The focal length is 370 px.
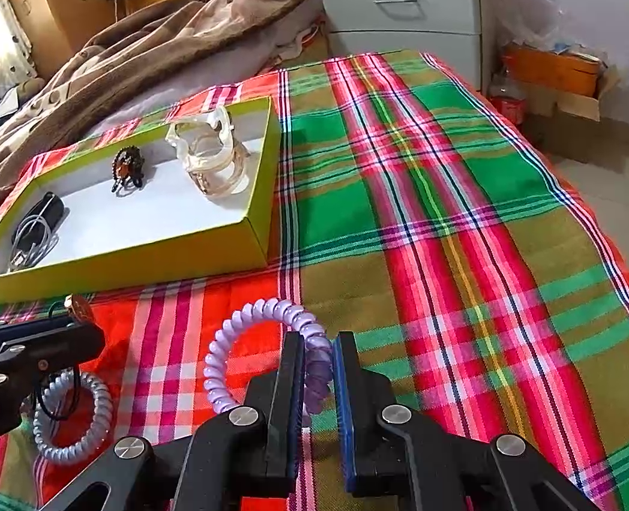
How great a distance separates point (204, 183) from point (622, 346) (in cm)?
24.6

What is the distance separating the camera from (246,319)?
0.137m

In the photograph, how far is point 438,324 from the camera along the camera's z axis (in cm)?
14.8

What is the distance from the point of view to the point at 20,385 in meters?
0.098

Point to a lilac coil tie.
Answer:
[252,328]

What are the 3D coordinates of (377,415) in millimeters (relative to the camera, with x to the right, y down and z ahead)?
(14, 35, 75)

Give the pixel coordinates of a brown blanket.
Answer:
[108,69]

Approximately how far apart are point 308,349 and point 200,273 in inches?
3.83

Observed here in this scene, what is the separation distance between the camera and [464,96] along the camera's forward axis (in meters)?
0.270

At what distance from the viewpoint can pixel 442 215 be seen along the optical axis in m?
0.188

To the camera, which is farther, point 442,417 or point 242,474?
point 442,417

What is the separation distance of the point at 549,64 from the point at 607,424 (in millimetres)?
1027

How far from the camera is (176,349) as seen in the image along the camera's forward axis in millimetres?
167

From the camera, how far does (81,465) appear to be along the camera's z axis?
127 millimetres

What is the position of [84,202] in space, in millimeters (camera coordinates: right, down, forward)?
(-210, -48, 289)

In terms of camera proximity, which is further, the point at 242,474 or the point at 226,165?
the point at 226,165

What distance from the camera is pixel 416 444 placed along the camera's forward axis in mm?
65

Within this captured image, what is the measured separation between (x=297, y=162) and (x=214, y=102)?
0.170 metres

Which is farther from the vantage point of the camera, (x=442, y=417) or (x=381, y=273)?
(x=381, y=273)
